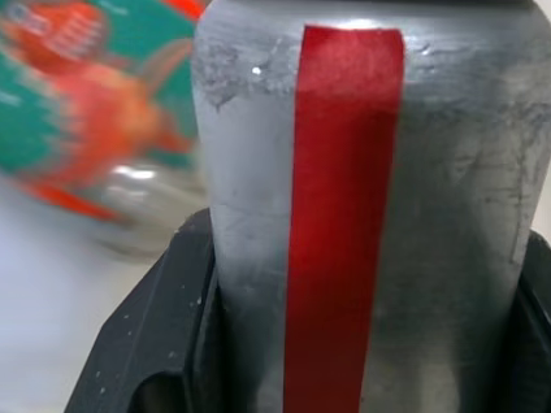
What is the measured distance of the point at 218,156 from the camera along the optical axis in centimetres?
6.1

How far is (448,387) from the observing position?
0.219 ft

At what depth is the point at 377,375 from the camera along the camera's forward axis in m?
0.064

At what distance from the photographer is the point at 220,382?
71 mm

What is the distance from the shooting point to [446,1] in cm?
5.5

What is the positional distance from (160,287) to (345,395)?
0.089 ft

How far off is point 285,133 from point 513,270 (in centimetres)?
3.4

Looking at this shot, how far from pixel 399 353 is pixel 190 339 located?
25 millimetres

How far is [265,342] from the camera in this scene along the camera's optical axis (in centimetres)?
6.5

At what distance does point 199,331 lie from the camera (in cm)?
6.4

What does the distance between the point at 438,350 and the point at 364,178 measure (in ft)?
0.082

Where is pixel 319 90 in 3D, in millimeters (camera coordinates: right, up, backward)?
(5, 12, -53)

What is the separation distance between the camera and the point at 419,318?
6.0cm

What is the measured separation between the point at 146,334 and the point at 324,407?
0.024 metres

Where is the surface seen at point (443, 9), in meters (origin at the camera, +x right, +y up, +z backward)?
(0.018, 0.022, -0.054)

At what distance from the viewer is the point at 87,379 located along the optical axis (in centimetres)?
6.0

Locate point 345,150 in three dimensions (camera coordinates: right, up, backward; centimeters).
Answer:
(0.7, 0.6, -5.3)

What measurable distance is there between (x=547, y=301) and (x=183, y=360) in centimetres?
4.5
